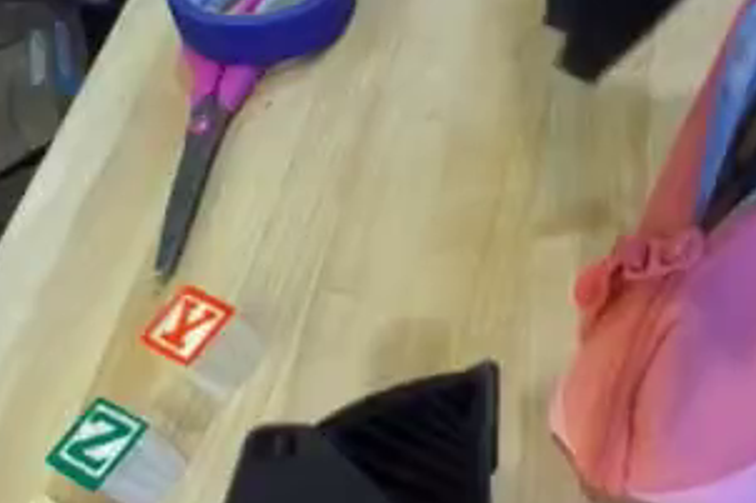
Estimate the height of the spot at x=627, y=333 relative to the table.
It's 0.074 m up.
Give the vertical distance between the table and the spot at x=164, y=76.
Its height is 0.000 m.
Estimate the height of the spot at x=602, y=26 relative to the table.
Its height is 0.177 m.
